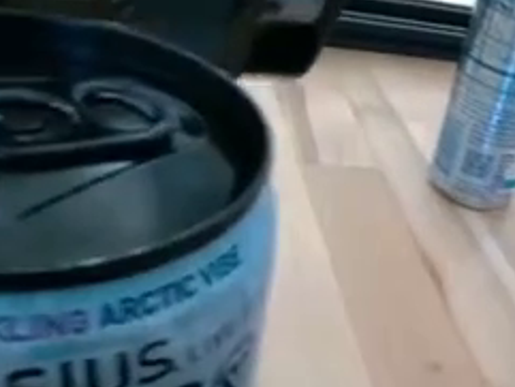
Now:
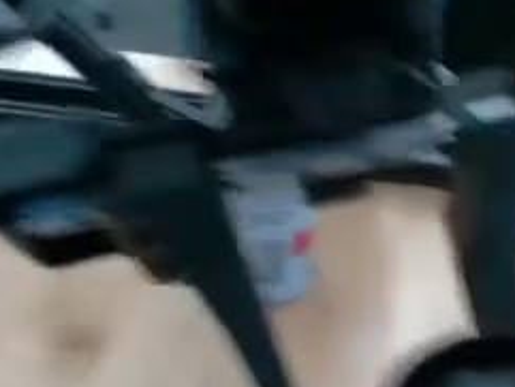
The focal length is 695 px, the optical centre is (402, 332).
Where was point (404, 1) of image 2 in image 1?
out of view
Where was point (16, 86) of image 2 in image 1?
out of view
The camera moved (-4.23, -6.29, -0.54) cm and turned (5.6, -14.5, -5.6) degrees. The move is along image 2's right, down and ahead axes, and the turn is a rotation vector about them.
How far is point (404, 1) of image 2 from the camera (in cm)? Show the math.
Same point in image 1: out of view, so can't triangulate
Depth ≈ 16.4 cm
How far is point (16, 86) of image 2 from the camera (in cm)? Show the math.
Same point in image 1: out of view, so can't triangulate
Depth ≈ 54.5 cm
